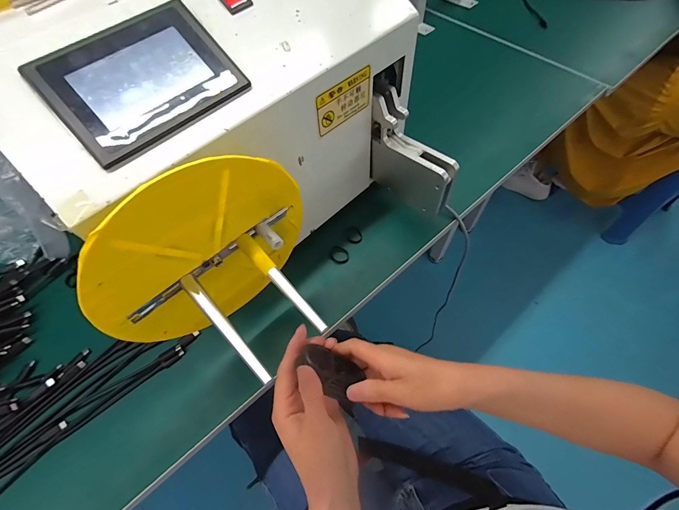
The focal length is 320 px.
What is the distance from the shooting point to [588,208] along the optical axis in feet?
3.856

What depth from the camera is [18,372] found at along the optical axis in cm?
40.4

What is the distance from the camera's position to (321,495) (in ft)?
0.855

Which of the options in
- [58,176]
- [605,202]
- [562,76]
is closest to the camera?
[58,176]

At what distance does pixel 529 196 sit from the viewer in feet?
4.337

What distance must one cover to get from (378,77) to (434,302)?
110.7cm

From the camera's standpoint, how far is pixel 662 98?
0.848m

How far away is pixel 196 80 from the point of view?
27.4 cm

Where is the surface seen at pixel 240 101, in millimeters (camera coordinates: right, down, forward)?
(-87, -135, 284)

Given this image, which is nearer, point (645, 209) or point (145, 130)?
point (145, 130)

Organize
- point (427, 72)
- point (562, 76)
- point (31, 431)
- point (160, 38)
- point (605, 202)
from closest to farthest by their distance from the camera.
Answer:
point (160, 38)
point (31, 431)
point (562, 76)
point (427, 72)
point (605, 202)

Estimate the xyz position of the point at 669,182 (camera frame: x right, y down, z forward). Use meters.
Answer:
(1.075, -0.236, 1.050)

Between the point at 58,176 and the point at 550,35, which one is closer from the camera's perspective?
the point at 58,176

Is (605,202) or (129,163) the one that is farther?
(605,202)

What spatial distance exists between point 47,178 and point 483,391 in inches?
15.06

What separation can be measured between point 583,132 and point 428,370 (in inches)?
42.19

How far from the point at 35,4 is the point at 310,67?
0.769 ft

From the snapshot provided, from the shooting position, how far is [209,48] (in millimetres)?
281

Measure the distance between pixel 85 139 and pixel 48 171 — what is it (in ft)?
0.114

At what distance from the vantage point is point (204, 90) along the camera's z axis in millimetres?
275

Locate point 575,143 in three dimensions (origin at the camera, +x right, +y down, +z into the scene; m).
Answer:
(0.744, -0.352, 1.016)

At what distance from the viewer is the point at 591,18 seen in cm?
67.7

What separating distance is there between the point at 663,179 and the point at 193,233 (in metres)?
1.410
